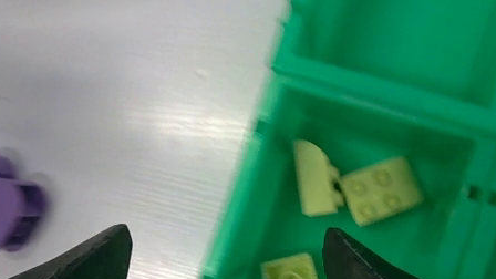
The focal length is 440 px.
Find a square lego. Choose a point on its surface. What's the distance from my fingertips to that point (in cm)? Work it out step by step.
Where the fingertips would meet: at (224, 237), depth ≈ 14.9 cm
Square lego: at (382, 190), depth ≈ 26.4 cm
Ahead = object depth - fingertip depth = 26.4 - 14.9 = 11.5 cm
Right of the fingertips ≈ 9.2 cm
Down from the fingertips ≈ -1.4 cm
Distance = √(ahead² + right² + down²) = √(11.5² + 9.2² + (-1.4)²) = 14.8 cm
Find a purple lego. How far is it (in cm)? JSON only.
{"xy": [8, 213], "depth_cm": 31.2}
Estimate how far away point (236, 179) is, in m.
0.23
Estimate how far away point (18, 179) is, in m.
0.34
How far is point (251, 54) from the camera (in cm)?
30.6
